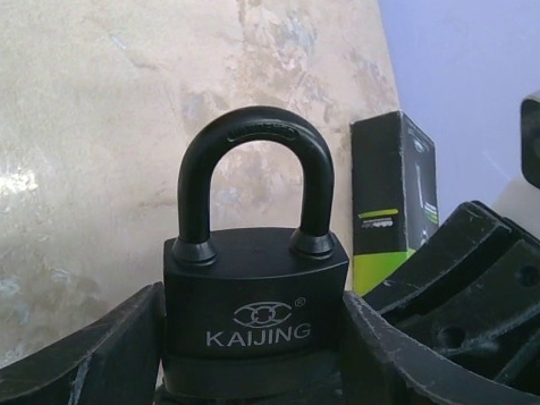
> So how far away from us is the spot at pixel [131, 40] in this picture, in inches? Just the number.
10.0
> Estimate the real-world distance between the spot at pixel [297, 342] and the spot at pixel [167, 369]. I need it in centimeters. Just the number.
4.0
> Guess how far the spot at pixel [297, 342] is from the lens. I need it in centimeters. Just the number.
13.1
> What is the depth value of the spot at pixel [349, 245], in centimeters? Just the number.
41.8
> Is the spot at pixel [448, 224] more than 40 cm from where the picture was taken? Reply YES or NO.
NO
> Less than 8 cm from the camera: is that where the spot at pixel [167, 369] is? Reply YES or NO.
NO
